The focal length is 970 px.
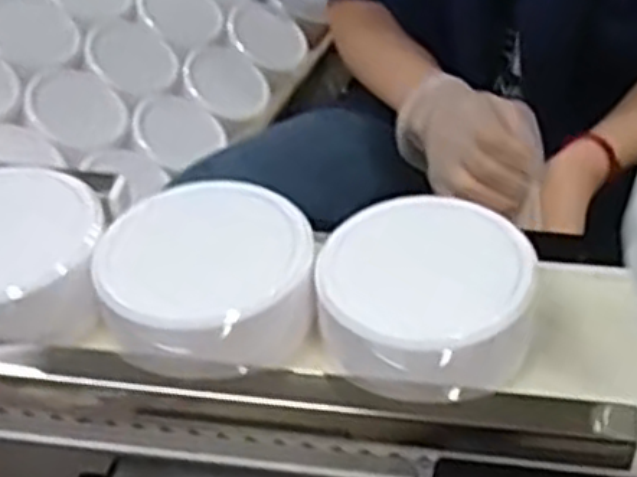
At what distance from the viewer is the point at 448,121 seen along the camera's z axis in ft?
2.169

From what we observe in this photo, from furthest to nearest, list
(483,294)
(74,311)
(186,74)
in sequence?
(186,74)
(74,311)
(483,294)

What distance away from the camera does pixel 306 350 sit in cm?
35.7

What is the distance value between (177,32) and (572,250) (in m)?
0.554

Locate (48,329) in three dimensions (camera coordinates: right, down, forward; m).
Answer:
(-0.096, 0.033, 0.358)

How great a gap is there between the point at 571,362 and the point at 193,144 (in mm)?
503

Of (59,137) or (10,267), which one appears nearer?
(10,267)

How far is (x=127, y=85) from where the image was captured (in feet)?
2.642

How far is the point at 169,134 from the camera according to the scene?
2.590 ft

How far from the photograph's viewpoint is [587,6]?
67.2cm

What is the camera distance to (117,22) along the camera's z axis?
2.761 ft

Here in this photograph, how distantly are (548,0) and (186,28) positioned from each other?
329mm

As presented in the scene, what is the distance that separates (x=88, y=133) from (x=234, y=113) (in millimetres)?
126

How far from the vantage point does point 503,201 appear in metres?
0.604

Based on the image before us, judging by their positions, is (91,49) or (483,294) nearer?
(483,294)

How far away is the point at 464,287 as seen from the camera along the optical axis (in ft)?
1.078

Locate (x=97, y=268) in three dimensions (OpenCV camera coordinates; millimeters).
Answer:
(-77, 11, 352)

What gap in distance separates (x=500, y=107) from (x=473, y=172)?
2.74 inches

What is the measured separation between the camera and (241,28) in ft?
2.935

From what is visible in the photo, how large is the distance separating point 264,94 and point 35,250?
1.691ft

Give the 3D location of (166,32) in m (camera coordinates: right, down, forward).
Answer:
(-0.127, -0.174, 0.855)

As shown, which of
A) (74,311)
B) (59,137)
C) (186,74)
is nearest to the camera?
(74,311)
